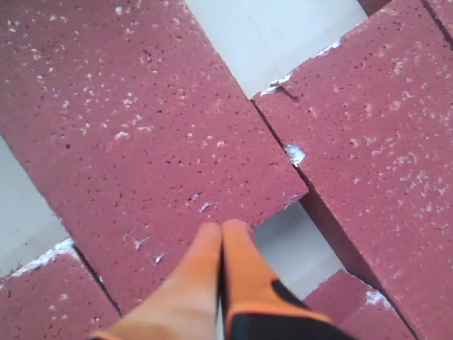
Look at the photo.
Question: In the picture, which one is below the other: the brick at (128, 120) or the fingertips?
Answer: the fingertips

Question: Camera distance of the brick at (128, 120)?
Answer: 0.186 m

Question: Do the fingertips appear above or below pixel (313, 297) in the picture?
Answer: above

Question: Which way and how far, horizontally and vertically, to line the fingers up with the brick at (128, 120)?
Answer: 0.050 m to the left and 0.024 m up

